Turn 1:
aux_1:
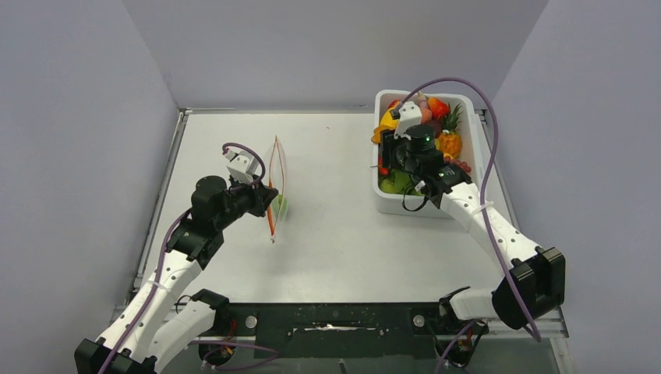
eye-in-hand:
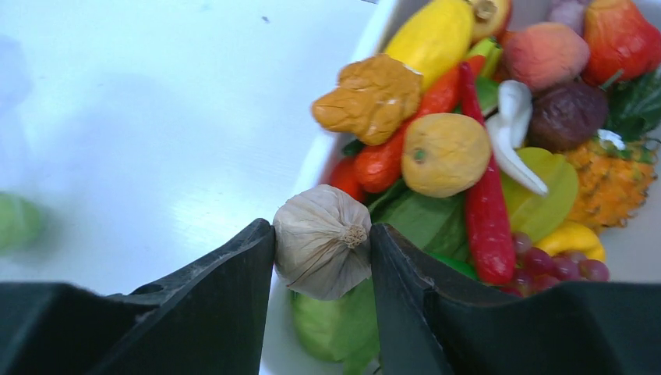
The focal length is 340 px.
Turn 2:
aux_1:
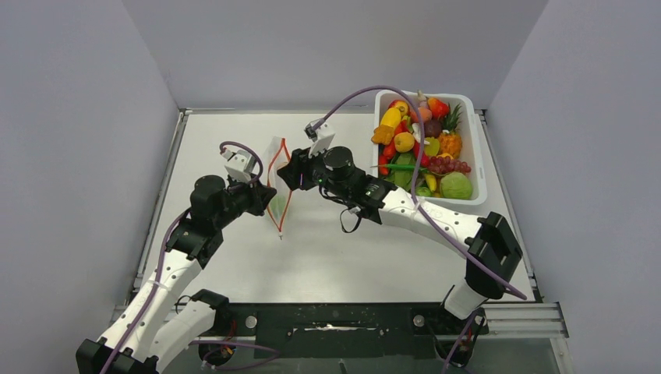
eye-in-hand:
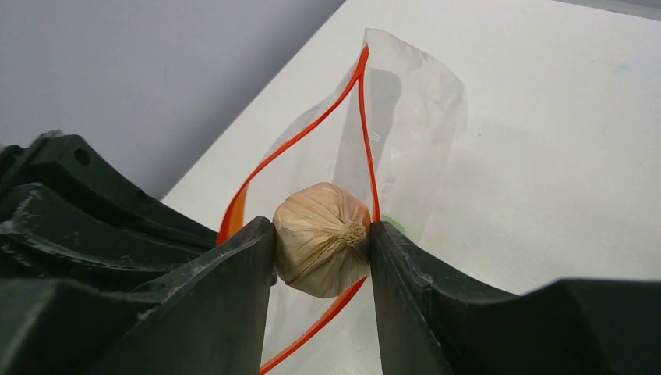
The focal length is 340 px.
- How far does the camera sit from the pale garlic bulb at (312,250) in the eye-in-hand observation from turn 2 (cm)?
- It's roughly 12.6 centimetres from the lens.
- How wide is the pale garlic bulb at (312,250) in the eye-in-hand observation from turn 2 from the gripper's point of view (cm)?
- 3.6 centimetres, roughly.
